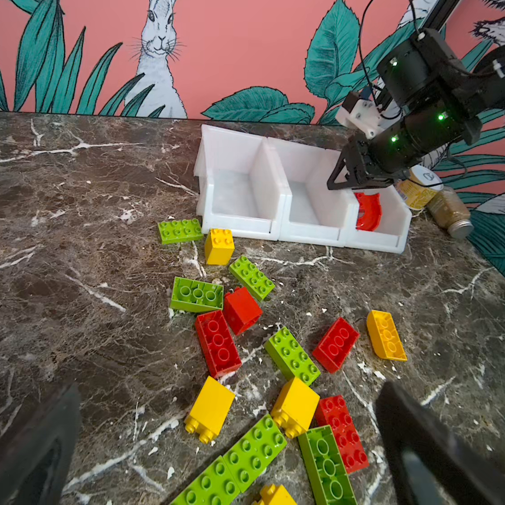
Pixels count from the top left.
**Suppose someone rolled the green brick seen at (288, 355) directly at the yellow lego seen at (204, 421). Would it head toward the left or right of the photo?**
Left

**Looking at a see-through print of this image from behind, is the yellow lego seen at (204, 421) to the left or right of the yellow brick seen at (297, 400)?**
Right

